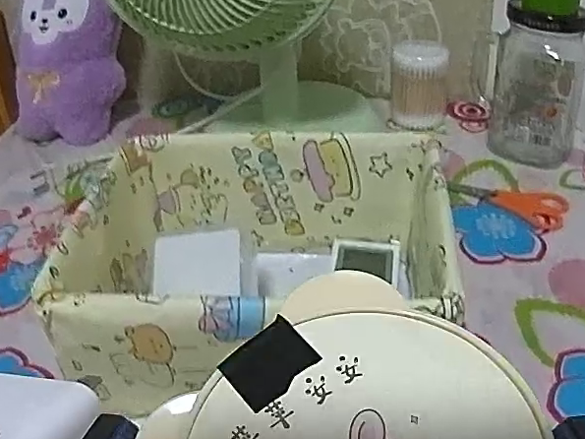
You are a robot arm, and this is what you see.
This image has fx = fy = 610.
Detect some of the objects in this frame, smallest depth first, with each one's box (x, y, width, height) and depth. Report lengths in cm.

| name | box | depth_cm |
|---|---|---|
| small white box | [151, 227, 95, 69] | 31.8 |
| small white box | [255, 252, 79, 48] | 39.8 |
| orange scissors | [449, 184, 120, 49] | 46.5 |
| cotton swab container | [390, 40, 59, 90] | 54.2 |

